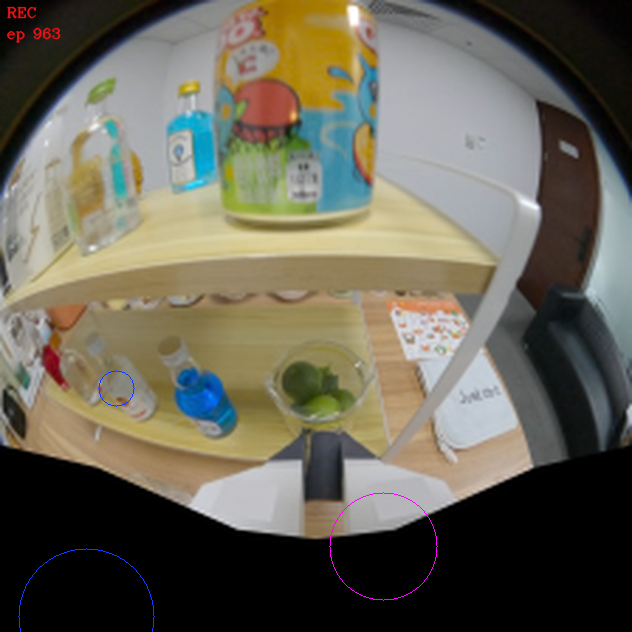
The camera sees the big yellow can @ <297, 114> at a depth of 4.4 cm.
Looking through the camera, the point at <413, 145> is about 139.6 cm away.
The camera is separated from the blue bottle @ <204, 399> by 14.9 cm.
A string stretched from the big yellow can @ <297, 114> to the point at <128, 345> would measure 33.0 cm.
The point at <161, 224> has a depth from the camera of 8.4 cm.
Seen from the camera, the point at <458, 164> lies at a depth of 147.0 cm.
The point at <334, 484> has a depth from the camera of 9.2 cm.
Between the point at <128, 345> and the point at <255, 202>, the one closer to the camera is the point at <255, 202>.
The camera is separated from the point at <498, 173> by 144.8 cm.
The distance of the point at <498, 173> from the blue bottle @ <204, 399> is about 256.4 cm.
